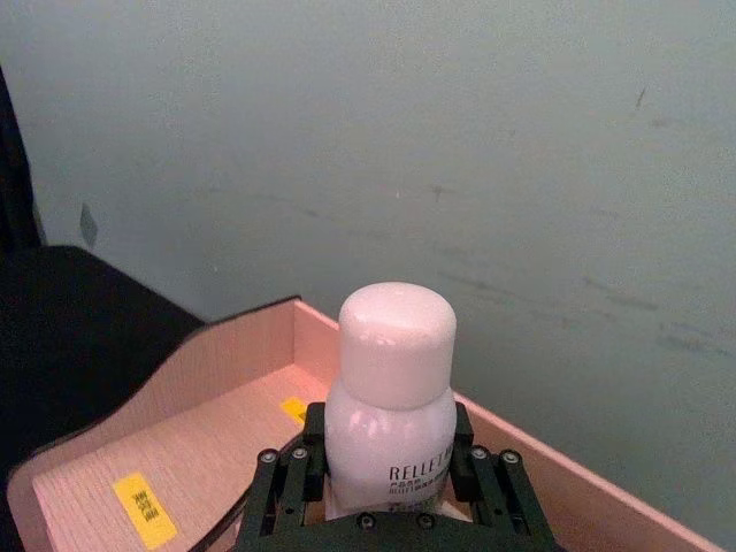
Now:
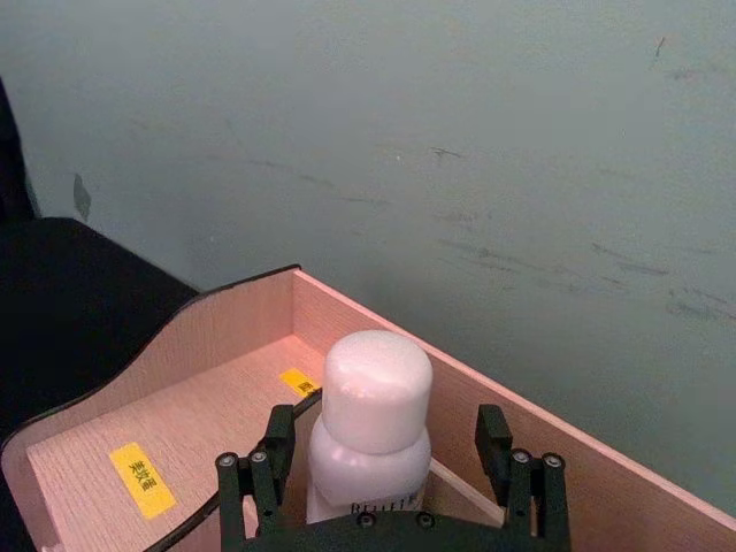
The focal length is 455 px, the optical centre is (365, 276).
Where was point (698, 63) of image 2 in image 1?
[676, 114]
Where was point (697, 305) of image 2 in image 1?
[686, 338]
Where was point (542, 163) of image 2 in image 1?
[534, 202]
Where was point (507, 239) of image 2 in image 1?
[503, 273]
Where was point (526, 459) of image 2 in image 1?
on the gripper
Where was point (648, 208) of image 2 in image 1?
[635, 246]
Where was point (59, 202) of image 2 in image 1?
[65, 231]
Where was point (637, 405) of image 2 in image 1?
[633, 434]
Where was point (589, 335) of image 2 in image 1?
[584, 366]
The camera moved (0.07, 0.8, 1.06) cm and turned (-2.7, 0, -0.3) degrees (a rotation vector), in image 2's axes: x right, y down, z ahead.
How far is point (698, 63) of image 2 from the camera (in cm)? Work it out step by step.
Same point in image 1: (676, 114)
Lens distortion: small
With the camera's turn undone = (676, 114) rotated by (2.7, 0, 0.3) degrees = (683, 91)
Parallax in y = 91 - 63 = 28 px
Pixels from centre = 91 - 276 = -185 px
Depth = (focal length * move down - pixels from centre * move ahead) / parallax = (455 * 0.8 - (-185) * 1.06) / 28 = (364 - (-196.1)) / 28 = 560.1 / 28 = 20.0 cm
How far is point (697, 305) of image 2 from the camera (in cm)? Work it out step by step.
Same point in image 1: (686, 338)
Lens distortion: small
With the camera's turn undone = (686, 338) rotated by (2.7, 0, 0.3) degrees = (684, 318)
Parallax in x = 684 - 697 = -13 px
Pixels from centre = 684 - 365 = 319 px
Depth = (focal length * move right - pixels from centre * move ahead) / parallax = (455 * 0.07 - 319 * 1.06) / (-13) = (31.85 - 338.14) / (-13) = -306.29 / (-13) = 23.6 cm
